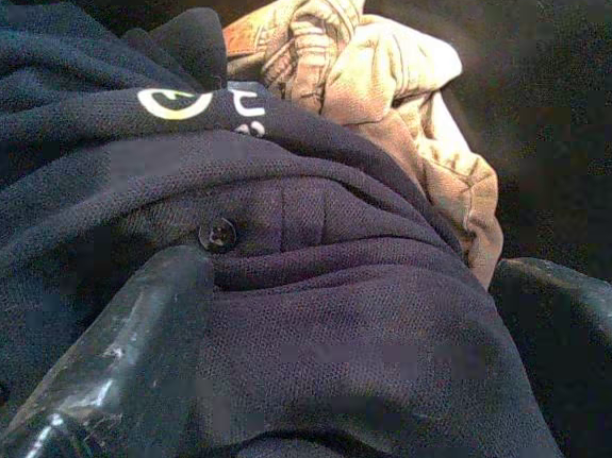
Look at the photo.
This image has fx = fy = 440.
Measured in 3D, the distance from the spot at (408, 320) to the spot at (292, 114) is seven centimetres.
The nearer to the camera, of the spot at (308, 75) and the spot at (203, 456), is the spot at (203, 456).
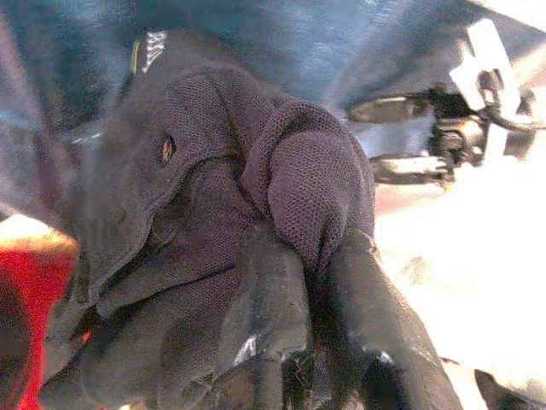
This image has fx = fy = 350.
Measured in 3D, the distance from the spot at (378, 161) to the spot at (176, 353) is twenty-three centimetres.
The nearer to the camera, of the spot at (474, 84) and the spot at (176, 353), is the spot at (176, 353).
